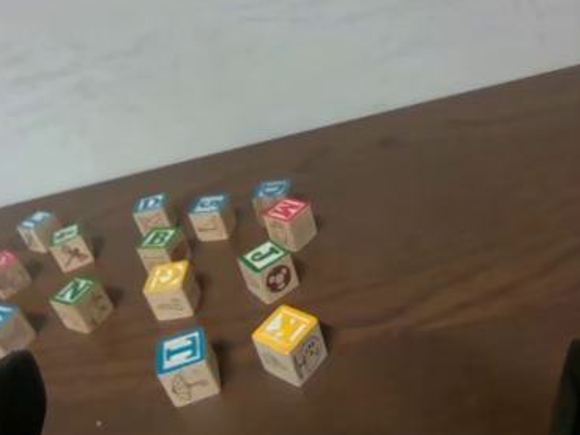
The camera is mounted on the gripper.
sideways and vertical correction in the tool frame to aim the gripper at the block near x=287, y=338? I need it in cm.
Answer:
0.3 centimeters to the left / 12.0 centimeters down.
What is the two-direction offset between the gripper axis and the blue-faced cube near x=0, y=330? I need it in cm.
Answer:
21.7 centimeters to the left / 16.7 centimeters down.
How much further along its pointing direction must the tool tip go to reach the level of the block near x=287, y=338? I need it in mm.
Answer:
167 millimeters.
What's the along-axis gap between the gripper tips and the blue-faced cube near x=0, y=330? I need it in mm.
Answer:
233 millimeters.
